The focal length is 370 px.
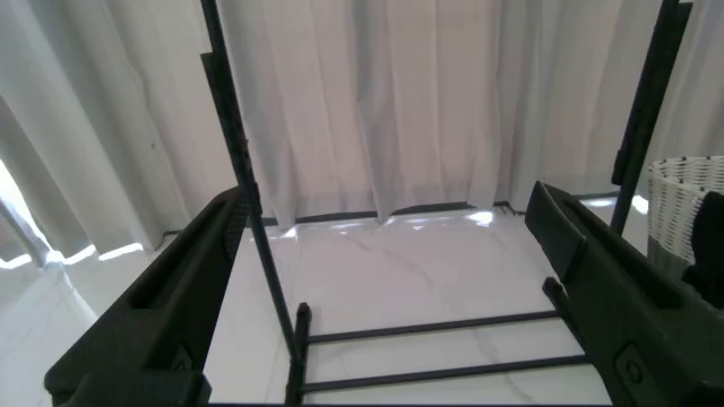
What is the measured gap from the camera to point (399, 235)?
138.2cm

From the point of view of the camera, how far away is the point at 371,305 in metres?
1.083

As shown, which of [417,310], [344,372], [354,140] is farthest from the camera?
[354,140]

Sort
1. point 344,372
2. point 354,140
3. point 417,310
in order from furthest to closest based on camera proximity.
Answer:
point 354,140 → point 417,310 → point 344,372

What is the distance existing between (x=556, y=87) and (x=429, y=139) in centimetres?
46.3

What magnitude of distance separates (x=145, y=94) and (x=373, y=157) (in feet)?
2.760

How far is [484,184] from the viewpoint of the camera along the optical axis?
1.404 metres

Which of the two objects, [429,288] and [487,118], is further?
[487,118]

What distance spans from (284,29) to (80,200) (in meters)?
0.983

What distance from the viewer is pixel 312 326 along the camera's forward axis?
103.6 cm

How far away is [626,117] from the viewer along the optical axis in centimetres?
130.6

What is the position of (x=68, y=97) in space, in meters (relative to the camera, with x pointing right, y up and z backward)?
(-0.953, 0.355, -1.182)

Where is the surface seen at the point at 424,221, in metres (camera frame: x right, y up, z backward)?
(0.258, -0.060, -1.450)

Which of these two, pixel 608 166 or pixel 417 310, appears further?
pixel 608 166

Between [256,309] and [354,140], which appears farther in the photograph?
[354,140]

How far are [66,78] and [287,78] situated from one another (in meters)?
0.696

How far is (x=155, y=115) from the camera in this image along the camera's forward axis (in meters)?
1.322

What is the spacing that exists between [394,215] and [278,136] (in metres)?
0.546

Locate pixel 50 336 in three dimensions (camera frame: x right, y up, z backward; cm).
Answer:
(-92.4, -39.0, -108.1)

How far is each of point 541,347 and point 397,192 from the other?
75.8cm

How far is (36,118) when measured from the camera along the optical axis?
1.223 metres

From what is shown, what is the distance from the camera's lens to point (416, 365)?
2.914 feet

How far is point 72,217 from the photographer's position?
4.567 ft
